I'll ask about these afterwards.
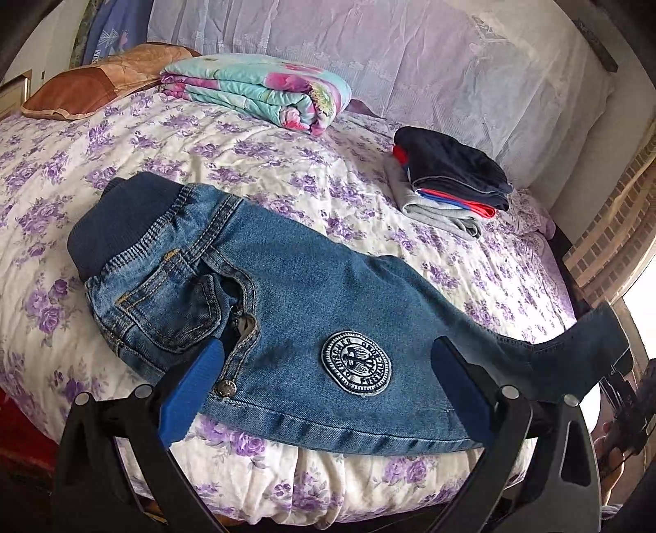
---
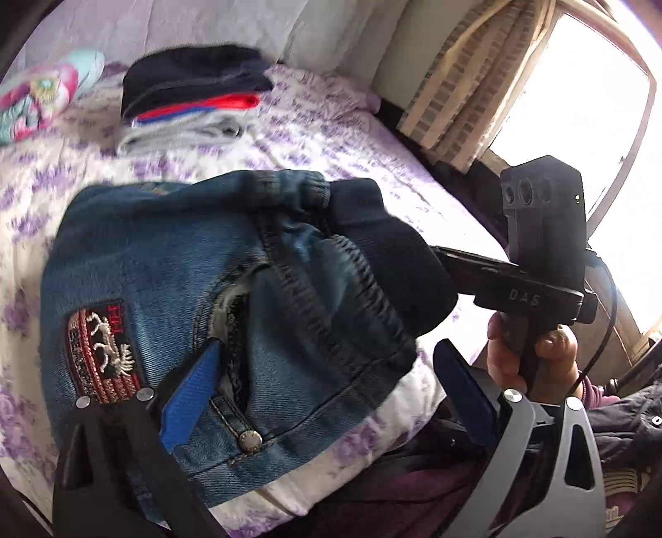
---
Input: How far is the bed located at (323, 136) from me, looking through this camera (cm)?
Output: About 57.6 centimetres.
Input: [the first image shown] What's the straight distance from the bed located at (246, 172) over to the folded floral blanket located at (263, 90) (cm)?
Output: About 28.5 centimetres, straight-line.
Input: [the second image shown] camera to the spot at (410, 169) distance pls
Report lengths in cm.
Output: 71.2 centimetres.
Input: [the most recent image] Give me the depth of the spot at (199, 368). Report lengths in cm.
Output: It's about 8.1 centimetres away.
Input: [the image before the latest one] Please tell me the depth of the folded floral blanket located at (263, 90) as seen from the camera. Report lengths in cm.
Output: Somewhere near 42.4 centimetres.
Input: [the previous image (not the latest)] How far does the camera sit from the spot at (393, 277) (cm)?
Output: Somewhere near 22.2 centimetres.
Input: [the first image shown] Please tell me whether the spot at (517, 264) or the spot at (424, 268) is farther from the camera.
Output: The spot at (517, 264) lies farther out.
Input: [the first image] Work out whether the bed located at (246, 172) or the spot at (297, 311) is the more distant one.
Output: the bed located at (246, 172)
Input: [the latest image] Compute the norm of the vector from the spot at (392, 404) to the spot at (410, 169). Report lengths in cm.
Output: approx 71.3 centimetres
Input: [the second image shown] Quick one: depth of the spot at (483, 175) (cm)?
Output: About 73.5 centimetres.
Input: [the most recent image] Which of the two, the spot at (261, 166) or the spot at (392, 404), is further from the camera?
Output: My answer is the spot at (261, 166).
